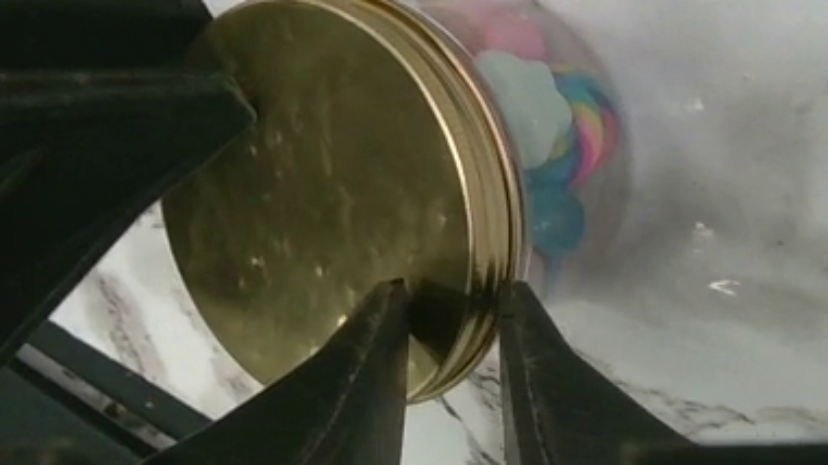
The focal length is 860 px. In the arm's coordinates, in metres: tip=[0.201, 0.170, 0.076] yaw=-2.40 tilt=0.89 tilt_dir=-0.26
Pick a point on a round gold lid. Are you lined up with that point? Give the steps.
Round gold lid: pixel (368, 177)
Going straight down, the gripper lands at: (453, 304)
Gap right in the image: about -0.014 m
Gap up in the image: about 0.021 m
Image right, in the arm's axes = (cos(yaw), sin(yaw)) = (cos(-2.40), sin(-2.40)) = (-0.737, -0.675)
Image up, in the arm's axes = (-sin(yaw), cos(yaw)) = (0.675, -0.737)
Move = gap right * image right + gap up * image up = -0.014 * (-0.737, -0.675) + 0.021 * (0.675, -0.737) = (0.024, -0.006) m
Goal = tip + move = (0.201, 0.170) + (0.024, -0.006) = (0.225, 0.164) m
Length of the move = sqrt(0.024^2 + (-0.006)^2) = 0.025 m
Lined up (within 0.02 m)? 0.025 >= 0.02, so no
